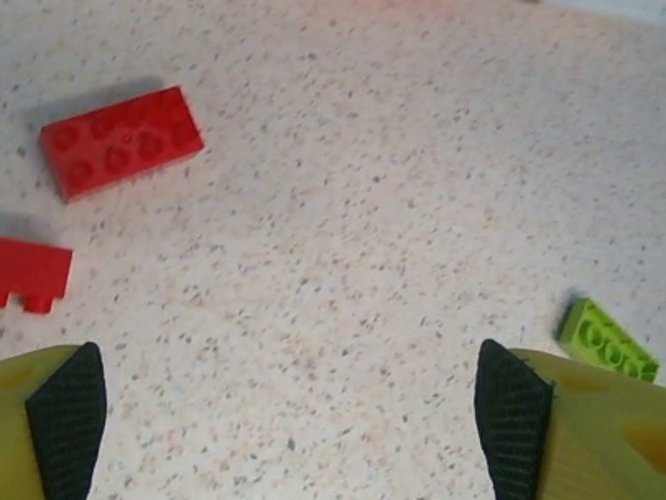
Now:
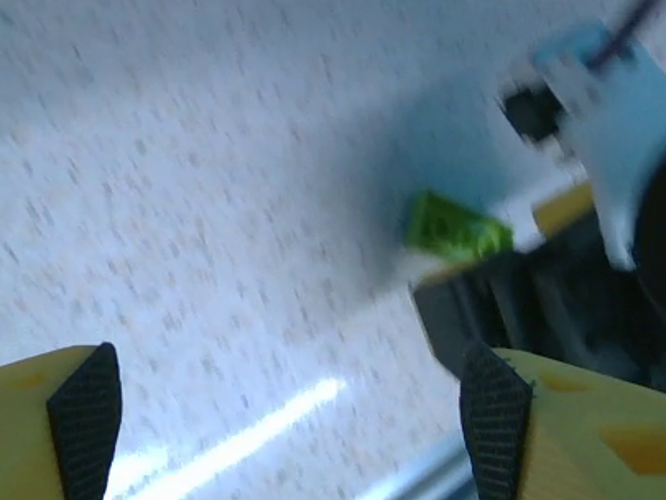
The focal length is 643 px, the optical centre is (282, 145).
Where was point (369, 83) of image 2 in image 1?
[552, 198]
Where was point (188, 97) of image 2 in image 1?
[417, 157]
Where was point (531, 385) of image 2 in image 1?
on the gripper
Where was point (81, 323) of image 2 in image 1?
[303, 293]
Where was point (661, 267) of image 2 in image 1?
out of view
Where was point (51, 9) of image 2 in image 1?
[342, 62]
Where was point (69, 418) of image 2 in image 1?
on the gripper
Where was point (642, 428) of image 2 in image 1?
on the gripper
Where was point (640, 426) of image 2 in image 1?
on the gripper
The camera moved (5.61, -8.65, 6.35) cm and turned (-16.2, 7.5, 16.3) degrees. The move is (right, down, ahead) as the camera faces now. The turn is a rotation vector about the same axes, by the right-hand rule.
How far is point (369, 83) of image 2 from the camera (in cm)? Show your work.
In image 1: (552, 198)
Lens distortion: small
With the camera's turn undone = (552, 198) rotated by (16.2, -7.5, -16.3) degrees = (443, -48)
Shift in y = -48 - 83 = -131 px
Pixels from centre = -48 - 145 = -193 px
Depth = (focal length × move down - pixels from centre × move ahead) / shift = (643 × (-8.65) - (-193) × 6.35) / (-131) = (-5561.95 - (-1225.55)) / (-131) = -4336.4 / (-131) = 33.1 cm
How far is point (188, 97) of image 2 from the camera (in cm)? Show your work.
In image 1: (417, 157)
Lens distortion: small
With the camera's turn undone = (417, 157) rotated by (16.2, -7.5, -16.3) degrees = (307, -53)
Shift in y = -53 - 97 = -150 px
Pixels from centre = -53 - 145 = -198 px
Depth = (focal length × move down - pixels from centre × move ahead) / shift = (643 × (-8.65) - (-198) × 6.35) / (-150) = (-5561.95 - (-1257.3)) / (-150) = -4304.65 / (-150) = 28.7 cm
